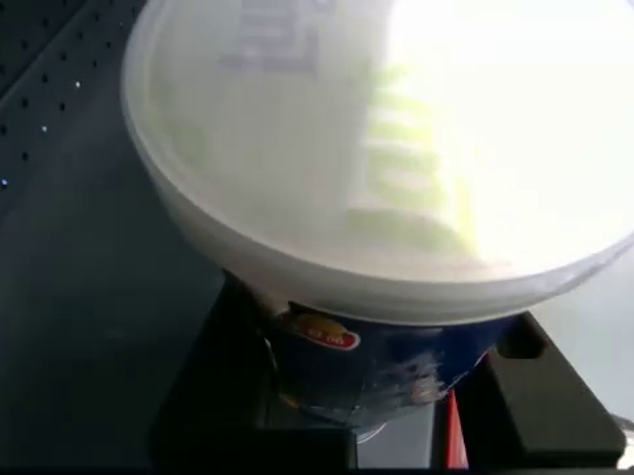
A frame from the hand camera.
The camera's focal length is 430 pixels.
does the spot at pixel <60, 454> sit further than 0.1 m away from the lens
Yep.
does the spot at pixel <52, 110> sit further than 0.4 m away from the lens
Nope.
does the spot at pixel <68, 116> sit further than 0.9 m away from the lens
Nope.
